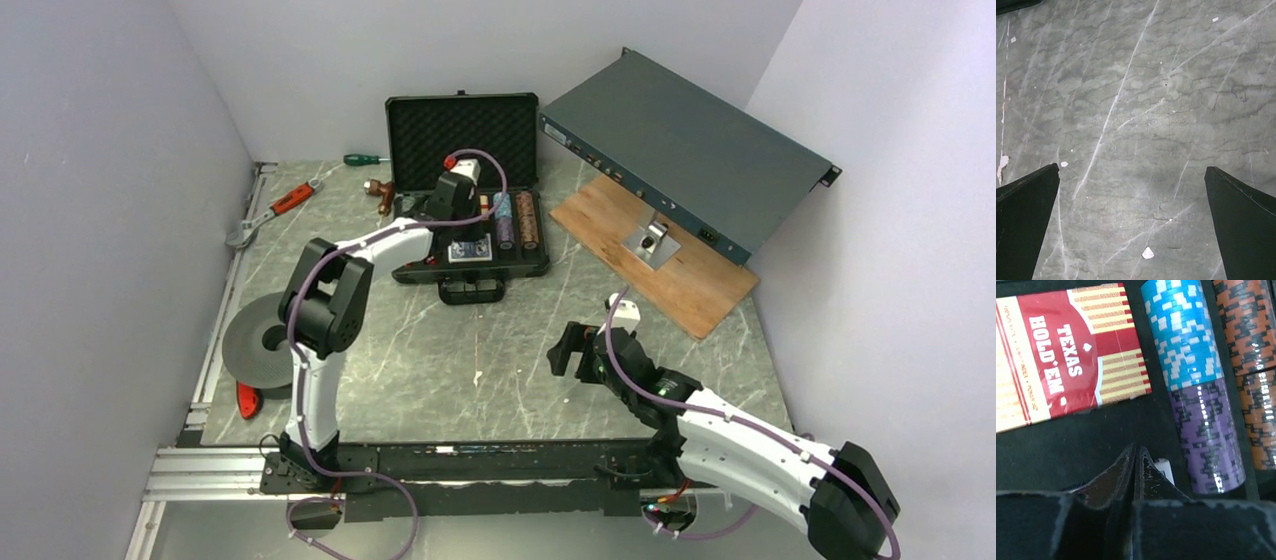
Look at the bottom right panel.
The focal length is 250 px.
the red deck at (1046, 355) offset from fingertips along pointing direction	0.03 metres.
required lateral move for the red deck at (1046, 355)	Left.
